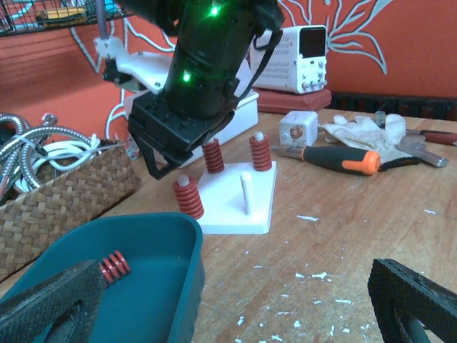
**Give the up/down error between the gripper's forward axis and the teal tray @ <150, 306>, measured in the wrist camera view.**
Looks like 0.165 m down.

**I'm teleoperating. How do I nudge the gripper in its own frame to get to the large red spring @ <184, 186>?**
Go 0.063 m left, 0.088 m down and 0.229 m forward.

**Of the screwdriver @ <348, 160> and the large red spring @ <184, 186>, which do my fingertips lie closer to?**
Should be the large red spring.

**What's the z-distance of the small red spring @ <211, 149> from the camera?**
It's about 0.443 m away.

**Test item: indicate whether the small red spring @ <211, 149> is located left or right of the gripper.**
Left, that's it.

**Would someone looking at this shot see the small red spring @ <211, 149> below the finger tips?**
No.

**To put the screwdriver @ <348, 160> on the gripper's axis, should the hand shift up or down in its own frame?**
In the end effector's frame, the vertical direction toward the screwdriver @ <348, 160> is down.

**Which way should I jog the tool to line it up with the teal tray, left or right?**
Left.

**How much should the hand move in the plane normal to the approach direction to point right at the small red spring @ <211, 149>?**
In the gripper frame, pointing the fingers straight at the small red spring @ <211, 149> calls for a shift of 0.039 m left and 0.084 m down.

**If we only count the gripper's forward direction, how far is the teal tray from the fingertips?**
0.118 m or so.

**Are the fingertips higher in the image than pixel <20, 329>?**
Yes.

